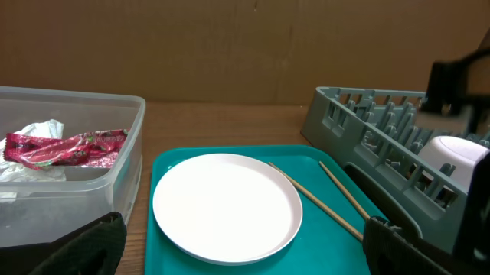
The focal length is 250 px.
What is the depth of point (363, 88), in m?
0.730
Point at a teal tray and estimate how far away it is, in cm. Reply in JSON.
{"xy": [324, 250], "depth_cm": 29.2}
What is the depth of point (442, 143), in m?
0.373
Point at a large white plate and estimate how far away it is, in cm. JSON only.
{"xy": [228, 208], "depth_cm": 32.2}
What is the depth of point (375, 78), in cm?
72.4
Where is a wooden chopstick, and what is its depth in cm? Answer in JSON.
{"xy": [314, 198], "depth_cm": 36.1}
